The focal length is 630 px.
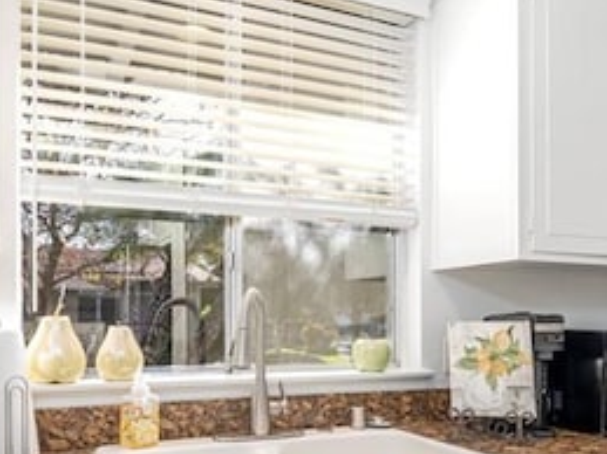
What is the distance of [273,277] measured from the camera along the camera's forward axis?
192 centimetres

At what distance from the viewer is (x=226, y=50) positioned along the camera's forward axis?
187 cm

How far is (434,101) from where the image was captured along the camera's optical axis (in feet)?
7.05

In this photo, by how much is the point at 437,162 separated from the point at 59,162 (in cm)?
117

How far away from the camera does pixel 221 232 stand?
1847 mm

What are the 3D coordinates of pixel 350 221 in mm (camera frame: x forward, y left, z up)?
(1997, -135, 6)

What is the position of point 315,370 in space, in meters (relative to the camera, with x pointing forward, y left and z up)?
(1.88, -0.03, -0.44)

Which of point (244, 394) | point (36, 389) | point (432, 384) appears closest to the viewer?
point (36, 389)

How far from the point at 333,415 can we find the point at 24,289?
0.93 m

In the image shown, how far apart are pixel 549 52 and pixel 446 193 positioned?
461 mm

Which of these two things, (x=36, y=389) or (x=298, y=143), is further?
(x=298, y=143)

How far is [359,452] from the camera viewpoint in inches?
64.8

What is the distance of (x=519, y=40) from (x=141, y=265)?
1.20m

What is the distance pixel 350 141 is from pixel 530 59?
53 cm

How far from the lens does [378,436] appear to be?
5.51 ft

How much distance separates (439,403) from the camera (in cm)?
198

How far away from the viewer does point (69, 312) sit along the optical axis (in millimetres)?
1604

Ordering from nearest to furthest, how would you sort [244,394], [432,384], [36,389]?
[36,389], [244,394], [432,384]

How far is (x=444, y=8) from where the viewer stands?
2147 mm

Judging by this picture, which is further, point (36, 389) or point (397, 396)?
point (397, 396)

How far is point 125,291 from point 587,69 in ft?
4.76

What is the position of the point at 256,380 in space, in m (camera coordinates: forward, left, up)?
(1.61, 0.13, -0.41)

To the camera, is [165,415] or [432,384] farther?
[432,384]
